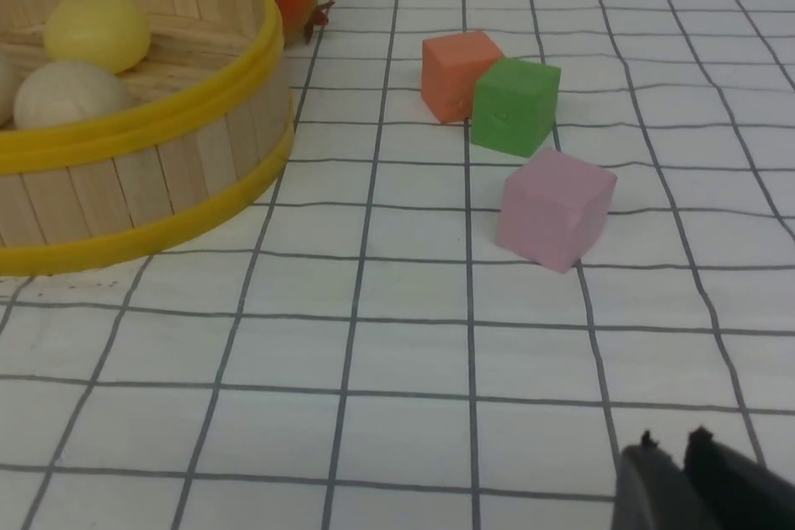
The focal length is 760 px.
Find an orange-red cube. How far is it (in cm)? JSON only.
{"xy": [461, 56], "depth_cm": 40.2}
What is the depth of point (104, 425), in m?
0.281
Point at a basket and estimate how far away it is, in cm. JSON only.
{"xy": [76, 196], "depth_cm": 31.3}
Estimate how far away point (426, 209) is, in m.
0.366
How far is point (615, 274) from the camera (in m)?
0.327
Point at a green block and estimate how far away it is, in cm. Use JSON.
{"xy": [514, 112], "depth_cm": 38.3}
